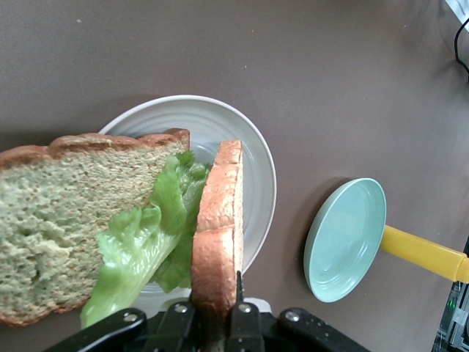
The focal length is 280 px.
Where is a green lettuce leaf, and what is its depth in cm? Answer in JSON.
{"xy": [141, 237], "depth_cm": 17.1}
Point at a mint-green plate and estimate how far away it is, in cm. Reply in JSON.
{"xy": [347, 227], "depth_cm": 45.7}
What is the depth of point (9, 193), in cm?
14.0
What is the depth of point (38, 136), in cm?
18.7
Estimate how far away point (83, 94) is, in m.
0.197
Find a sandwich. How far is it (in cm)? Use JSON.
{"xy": [72, 190], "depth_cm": 16.1}
